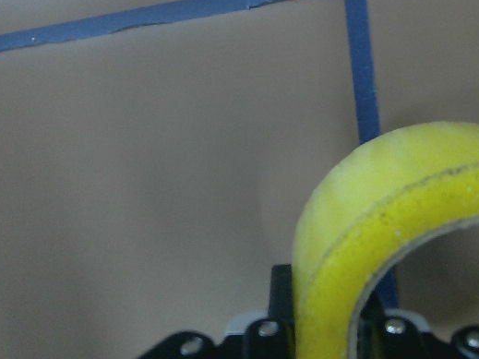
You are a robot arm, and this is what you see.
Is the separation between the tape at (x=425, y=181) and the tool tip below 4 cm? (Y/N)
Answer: N
